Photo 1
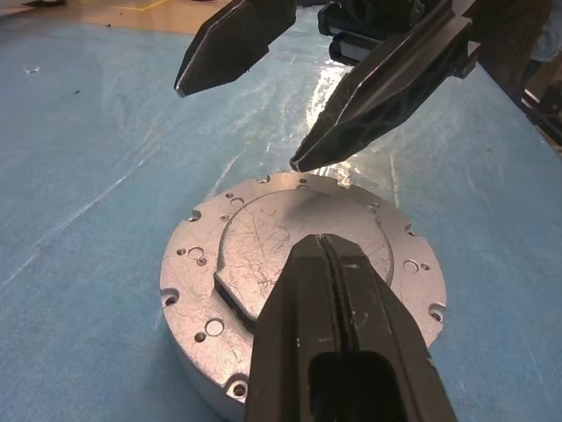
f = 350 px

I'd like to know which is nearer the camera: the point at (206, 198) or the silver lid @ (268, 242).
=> silver lid @ (268, 242)
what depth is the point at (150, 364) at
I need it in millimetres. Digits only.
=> 128
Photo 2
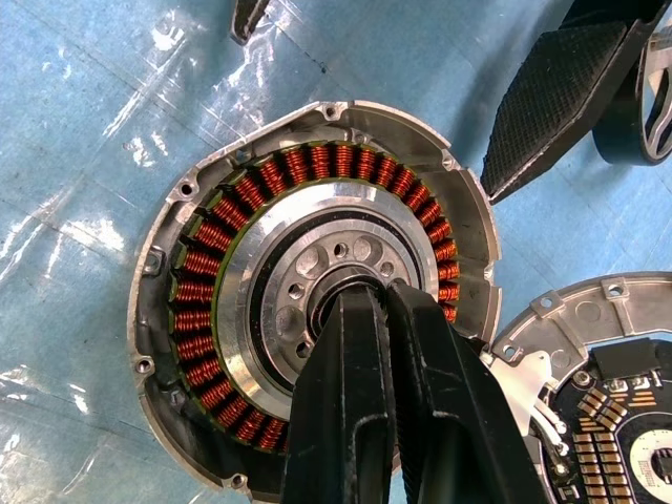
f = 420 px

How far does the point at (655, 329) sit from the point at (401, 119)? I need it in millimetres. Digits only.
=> 78
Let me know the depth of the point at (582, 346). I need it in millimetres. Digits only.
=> 103
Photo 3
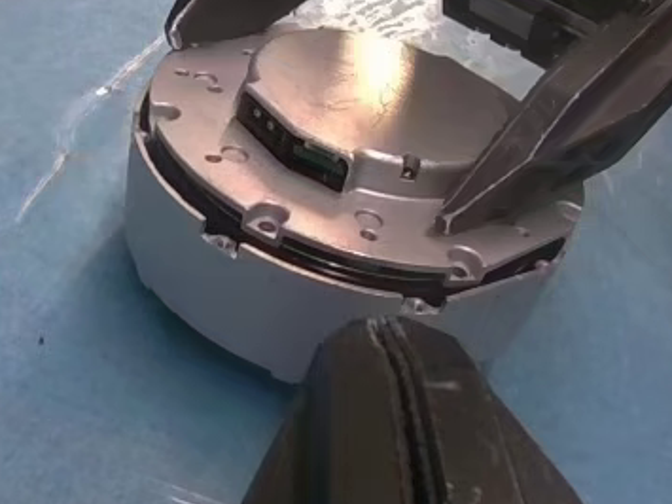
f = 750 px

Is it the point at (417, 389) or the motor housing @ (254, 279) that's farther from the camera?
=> motor housing @ (254, 279)
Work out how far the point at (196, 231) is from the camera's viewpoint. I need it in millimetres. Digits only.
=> 125
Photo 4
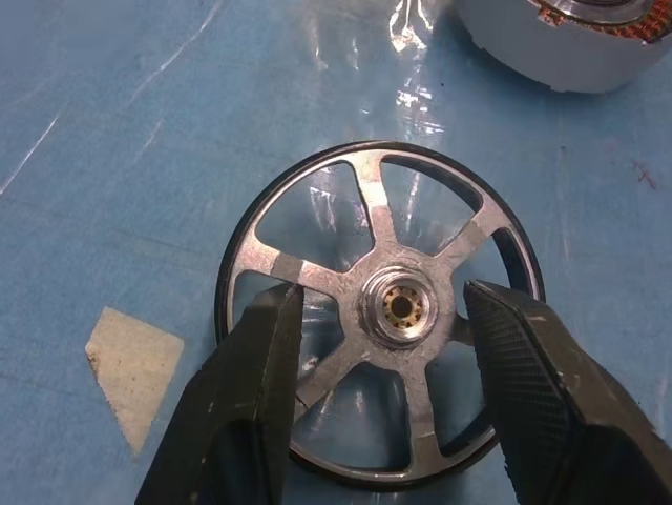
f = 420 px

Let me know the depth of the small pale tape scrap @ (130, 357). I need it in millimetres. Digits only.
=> 116
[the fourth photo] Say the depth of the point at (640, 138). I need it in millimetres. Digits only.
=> 166
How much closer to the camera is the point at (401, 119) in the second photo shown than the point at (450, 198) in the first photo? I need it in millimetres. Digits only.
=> 120
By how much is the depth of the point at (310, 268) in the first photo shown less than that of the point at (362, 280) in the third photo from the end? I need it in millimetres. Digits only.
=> 23
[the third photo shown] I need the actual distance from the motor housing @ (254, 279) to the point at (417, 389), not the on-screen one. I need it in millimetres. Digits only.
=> 54
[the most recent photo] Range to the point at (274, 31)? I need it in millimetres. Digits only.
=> 166
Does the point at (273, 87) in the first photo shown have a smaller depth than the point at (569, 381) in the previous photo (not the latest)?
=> No
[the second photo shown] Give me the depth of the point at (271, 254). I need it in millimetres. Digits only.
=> 93
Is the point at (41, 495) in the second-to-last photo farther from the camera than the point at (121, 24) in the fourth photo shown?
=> No
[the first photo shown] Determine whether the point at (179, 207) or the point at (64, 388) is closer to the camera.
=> point at (64, 388)
